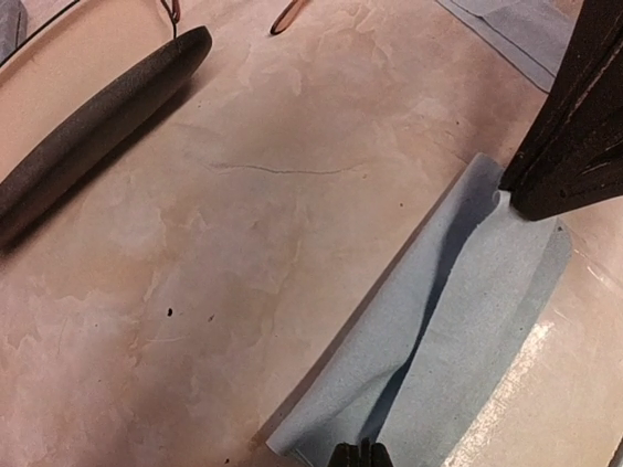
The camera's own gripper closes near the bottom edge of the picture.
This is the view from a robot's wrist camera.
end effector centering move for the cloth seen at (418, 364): right by 1.9 cm, up by 0.5 cm
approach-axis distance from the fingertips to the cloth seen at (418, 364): 3.3 cm
